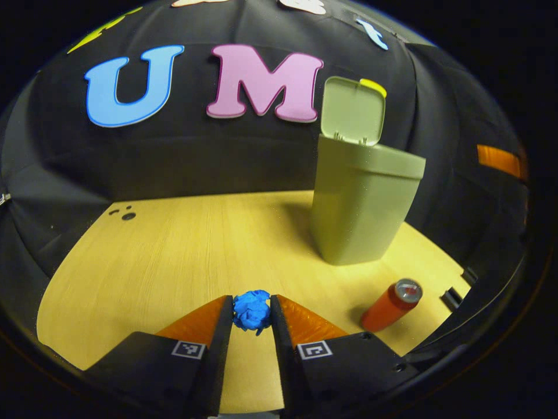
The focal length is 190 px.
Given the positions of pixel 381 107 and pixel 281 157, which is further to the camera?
pixel 281 157

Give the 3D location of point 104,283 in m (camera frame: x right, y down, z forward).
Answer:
(-0.350, 0.174, 0.224)

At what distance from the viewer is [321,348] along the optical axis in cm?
6.0

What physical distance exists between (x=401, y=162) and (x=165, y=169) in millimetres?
630

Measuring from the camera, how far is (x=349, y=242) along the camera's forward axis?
1.169 ft

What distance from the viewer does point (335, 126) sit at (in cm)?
41.3

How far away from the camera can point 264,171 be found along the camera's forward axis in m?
0.629

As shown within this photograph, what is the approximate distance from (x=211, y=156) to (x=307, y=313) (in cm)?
55.3

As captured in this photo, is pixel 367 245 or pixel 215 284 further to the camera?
pixel 367 245

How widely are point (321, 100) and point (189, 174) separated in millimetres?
523

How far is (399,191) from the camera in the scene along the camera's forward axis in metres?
0.312

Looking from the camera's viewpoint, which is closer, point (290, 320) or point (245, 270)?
point (290, 320)

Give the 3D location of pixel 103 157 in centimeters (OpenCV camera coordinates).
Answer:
(-55.2, -20.2, 37.4)

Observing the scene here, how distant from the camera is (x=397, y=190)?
31.0 centimetres

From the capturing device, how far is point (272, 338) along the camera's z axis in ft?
0.705

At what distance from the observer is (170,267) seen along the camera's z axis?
0.317 meters

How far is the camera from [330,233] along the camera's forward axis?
1.261ft

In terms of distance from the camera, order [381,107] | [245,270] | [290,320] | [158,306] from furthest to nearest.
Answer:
1. [381,107]
2. [245,270]
3. [158,306]
4. [290,320]

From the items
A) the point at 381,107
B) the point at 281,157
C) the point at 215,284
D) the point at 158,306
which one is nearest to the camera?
the point at 158,306

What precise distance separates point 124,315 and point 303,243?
0.431m

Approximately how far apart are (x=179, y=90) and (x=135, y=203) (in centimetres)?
48.9

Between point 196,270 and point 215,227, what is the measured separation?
0.573 feet

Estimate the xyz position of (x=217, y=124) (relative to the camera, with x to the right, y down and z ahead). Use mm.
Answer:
(-168, -283, 465)
